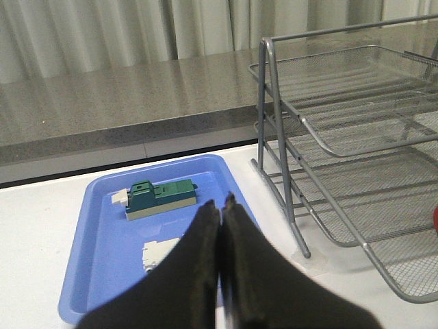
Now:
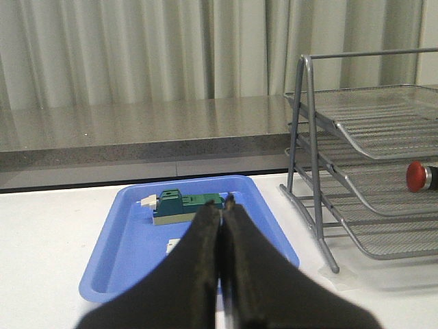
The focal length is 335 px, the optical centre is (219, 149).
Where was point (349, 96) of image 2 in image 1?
[315, 64]
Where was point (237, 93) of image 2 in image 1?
[202, 51]
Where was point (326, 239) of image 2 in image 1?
[297, 220]
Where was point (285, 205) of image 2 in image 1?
[257, 183]
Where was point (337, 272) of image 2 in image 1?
[309, 257]
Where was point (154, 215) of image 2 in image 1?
[127, 211]
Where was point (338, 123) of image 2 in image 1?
[303, 118]
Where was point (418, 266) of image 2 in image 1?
[383, 241]
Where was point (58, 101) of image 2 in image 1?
[8, 76]
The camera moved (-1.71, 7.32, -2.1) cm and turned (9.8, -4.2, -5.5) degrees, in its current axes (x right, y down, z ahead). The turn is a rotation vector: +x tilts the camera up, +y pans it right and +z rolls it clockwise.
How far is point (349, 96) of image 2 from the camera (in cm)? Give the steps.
Same point in image 1: (315, 64)
Lens distortion: small
With the camera's turn undone = (315, 64) rotated by (-9.8, 4.2, 5.5) degrees = (344, 132)
Disparity in y = 132 - 96 = 36 px
Pixels from centre = 132 - 149 = -17 px
Depth = (focal length * move down - pixels from centre * move ahead) / disparity = (335 * 7.32 - (-17) * (-2.1)) / 36 = (2452.2 - 35.7) / 36 = 2416.5 / 36 = 67.1 cm
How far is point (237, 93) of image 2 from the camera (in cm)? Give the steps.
Same point in image 1: (202, 51)
Lens distortion: small
With the camera's turn undone = (202, 51) rotated by (-9.8, 4.2, 5.5) degrees = (233, 111)
Disparity in y = 111 - 93 = 18 px
Pixels from centre = 111 - 149 = -38 px
Depth = (focal length * move down - pixels from centre * move ahead) / disparity = (335 * 7.32 - (-38) * (-2.1)) / 18 = (2452.2 - 79.8) / 18 = 2372.4 / 18 = 131.8 cm
